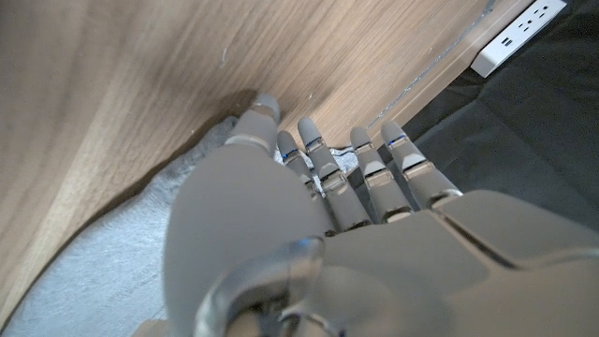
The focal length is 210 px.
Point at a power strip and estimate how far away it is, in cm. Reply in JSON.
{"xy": [520, 34], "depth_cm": 43.9}
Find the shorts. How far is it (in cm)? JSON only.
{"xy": [103, 271], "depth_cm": 18.0}
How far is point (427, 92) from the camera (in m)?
0.46
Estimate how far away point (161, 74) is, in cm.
9.8
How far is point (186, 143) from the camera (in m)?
0.14
